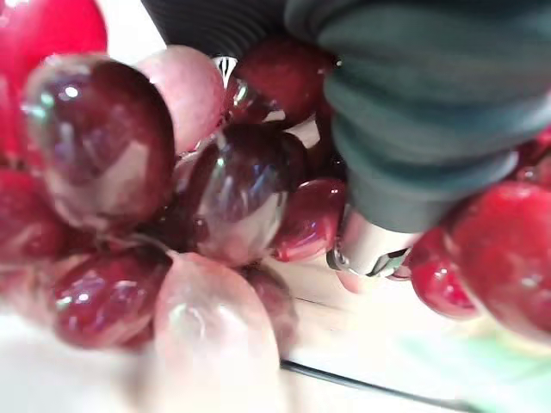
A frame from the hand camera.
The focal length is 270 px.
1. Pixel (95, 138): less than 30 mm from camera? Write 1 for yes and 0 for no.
0
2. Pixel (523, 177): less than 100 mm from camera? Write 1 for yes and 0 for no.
1
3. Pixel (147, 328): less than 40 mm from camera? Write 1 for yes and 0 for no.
0
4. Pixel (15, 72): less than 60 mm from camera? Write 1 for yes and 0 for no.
0
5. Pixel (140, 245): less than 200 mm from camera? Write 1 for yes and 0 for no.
1
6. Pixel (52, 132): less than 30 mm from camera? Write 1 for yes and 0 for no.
0
